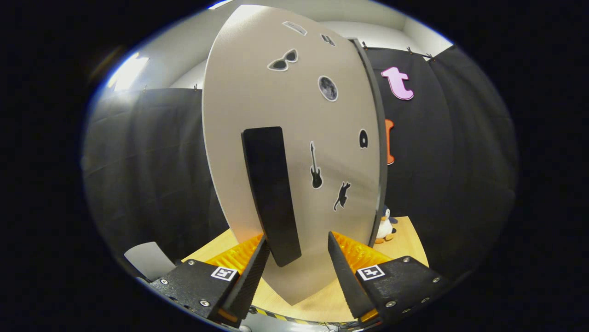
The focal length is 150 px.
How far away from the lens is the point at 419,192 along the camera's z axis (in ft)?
2.273

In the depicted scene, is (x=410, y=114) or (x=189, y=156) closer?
(x=410, y=114)

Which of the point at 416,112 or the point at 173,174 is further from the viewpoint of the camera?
the point at 173,174

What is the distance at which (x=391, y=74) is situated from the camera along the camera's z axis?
0.562m

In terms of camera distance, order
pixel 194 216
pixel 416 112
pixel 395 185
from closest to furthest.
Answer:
1. pixel 416 112
2. pixel 395 185
3. pixel 194 216

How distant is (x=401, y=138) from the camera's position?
681 mm

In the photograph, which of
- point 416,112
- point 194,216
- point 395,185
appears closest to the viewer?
point 416,112

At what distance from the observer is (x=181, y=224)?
0.890 meters

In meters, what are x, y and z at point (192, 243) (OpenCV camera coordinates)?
(-0.948, 0.731, 0.944)

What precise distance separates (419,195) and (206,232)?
1.667 m

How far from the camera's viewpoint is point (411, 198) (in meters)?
0.728

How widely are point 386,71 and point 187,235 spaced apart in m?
1.997

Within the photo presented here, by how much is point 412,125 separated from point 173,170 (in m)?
1.601

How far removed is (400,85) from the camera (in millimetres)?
561

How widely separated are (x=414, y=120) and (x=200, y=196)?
160.7 cm

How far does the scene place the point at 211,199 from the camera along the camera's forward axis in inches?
43.85

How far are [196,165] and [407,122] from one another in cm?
146.8

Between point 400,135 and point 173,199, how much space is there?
160.6 centimetres

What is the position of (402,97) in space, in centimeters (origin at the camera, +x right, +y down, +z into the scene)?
(57.4, -47.0, 58.2)

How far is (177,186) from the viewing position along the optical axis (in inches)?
34.41

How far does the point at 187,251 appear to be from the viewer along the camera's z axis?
35.25 inches

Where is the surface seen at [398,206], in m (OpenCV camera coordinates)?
(0.632, 0.251, 0.779)

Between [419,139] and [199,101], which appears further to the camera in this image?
[199,101]
